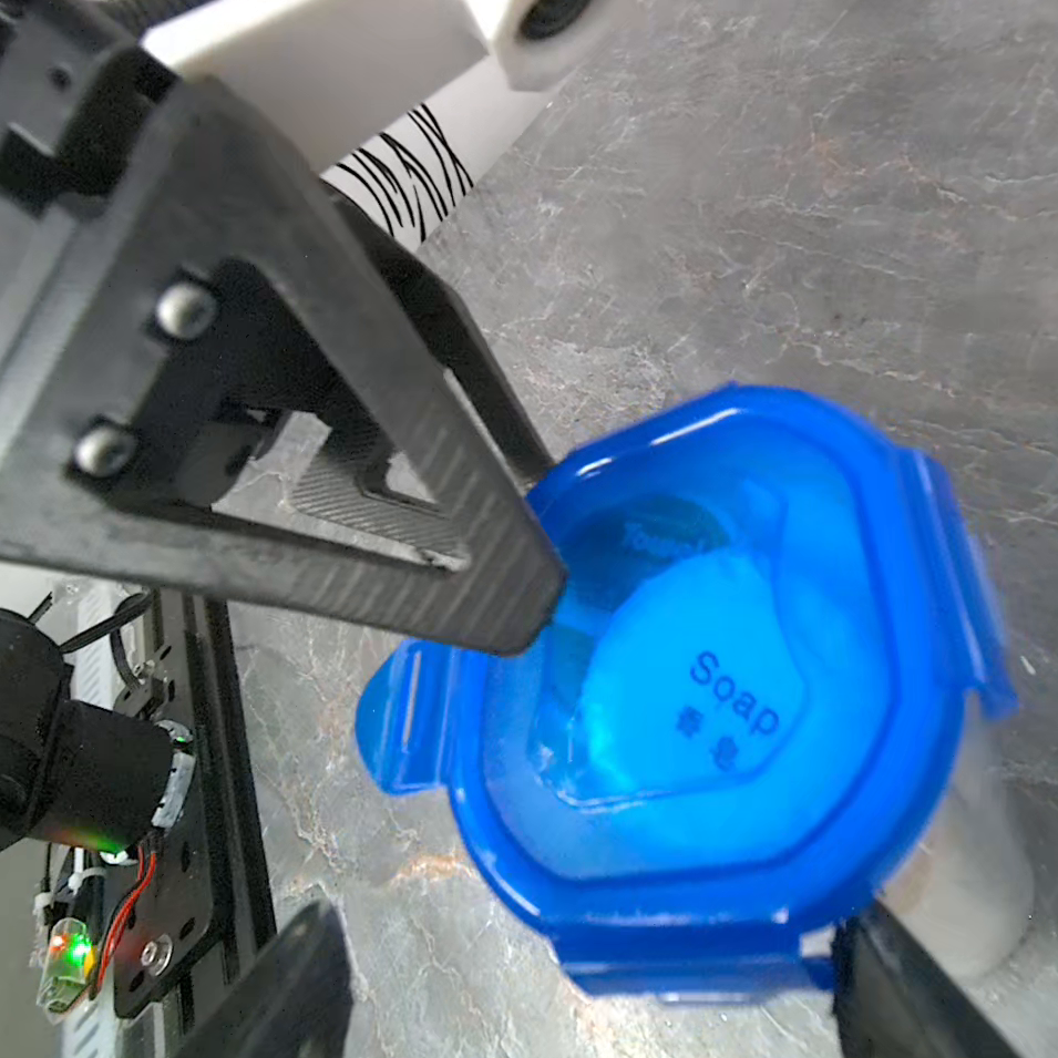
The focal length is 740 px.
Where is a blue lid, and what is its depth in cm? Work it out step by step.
Location: (696, 768)
Edge pixels: (525, 918), (923, 455)
Size in the image = √((923 − 525)² + (918 − 455)²) = 611 px
Physical size ≈ 8.4 cm
Depth = focal length × physical size ÷ size in the image = 740 × 8.4 ÷ 611 = 10.2 cm
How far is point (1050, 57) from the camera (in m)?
0.31
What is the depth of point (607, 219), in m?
0.44
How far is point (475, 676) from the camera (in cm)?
12.6
